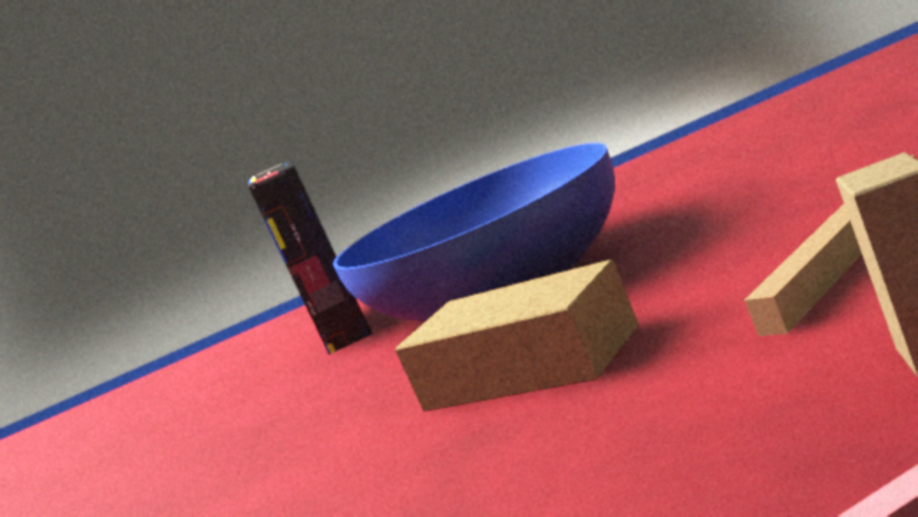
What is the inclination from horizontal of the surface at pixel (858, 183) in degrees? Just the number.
0
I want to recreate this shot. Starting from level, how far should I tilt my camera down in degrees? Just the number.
11
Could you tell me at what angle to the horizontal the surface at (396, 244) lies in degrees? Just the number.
76
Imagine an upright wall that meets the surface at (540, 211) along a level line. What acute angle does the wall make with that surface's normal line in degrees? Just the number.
86
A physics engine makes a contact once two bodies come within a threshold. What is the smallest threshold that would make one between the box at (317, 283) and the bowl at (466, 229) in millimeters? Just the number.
11
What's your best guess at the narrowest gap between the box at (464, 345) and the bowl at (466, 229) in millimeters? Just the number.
26
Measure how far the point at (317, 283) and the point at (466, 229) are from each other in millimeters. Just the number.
111
